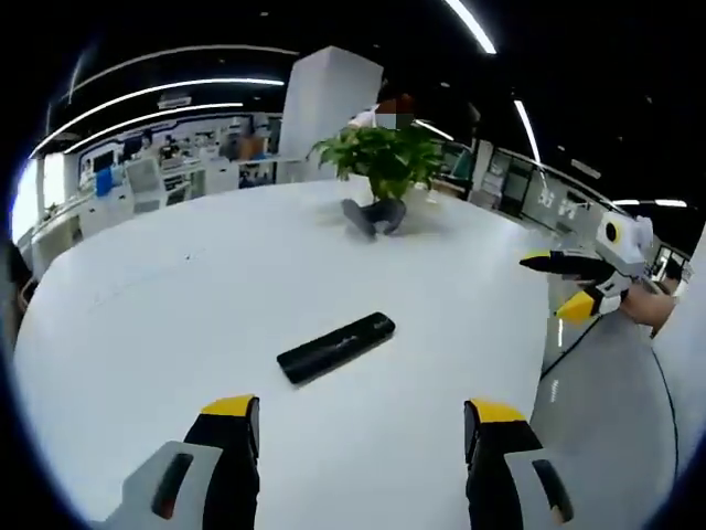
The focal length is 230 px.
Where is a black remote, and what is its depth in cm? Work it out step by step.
Location: (327, 352)
Endpoints: (331, 332), (345, 363)
Apparent span = sqrt((345 - 331)^2 + (363 - 332)^2) = 34 px
True span: about 3.8 cm
Depth = focal length * true span / apparent span = 230 * 3.8 / 34 = 25.7 cm
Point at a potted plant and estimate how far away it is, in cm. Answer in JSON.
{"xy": [398, 159], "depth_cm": 50.4}
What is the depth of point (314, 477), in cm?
13.8
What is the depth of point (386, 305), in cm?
34.7
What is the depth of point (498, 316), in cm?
36.2
